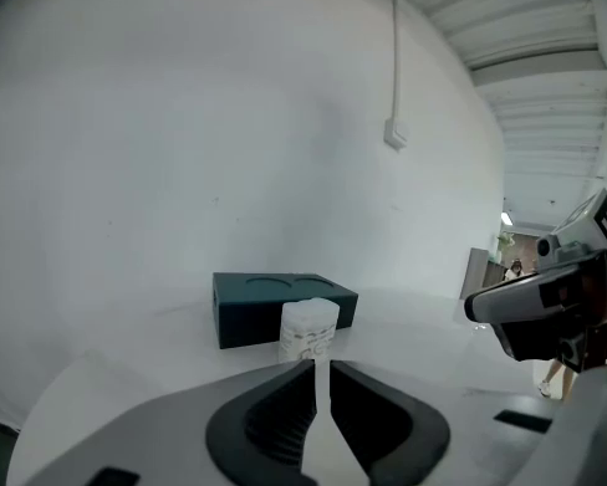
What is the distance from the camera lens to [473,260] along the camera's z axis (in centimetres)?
102.9

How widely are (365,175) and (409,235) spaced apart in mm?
330

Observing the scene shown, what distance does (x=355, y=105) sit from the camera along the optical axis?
0.533 meters

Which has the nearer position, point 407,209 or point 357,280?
point 357,280

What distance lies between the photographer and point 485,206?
3.659ft

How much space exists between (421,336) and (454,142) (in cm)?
109.4

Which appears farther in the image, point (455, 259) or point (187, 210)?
point (455, 259)

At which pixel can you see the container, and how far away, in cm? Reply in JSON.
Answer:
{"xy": [309, 330], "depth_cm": 18.5}

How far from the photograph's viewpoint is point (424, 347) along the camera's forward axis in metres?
0.273

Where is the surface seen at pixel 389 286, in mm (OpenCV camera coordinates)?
(349, 172, 694)

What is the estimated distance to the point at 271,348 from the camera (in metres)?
0.241

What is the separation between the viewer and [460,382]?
173 millimetres

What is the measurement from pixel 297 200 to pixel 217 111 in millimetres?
294

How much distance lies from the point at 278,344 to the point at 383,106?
0.800 metres

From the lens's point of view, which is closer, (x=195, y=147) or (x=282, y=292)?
(x=282, y=292)

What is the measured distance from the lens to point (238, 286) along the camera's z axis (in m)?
0.288

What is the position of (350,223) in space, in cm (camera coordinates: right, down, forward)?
(14.4, -6.4, 57.4)

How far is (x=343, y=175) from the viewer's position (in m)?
0.546
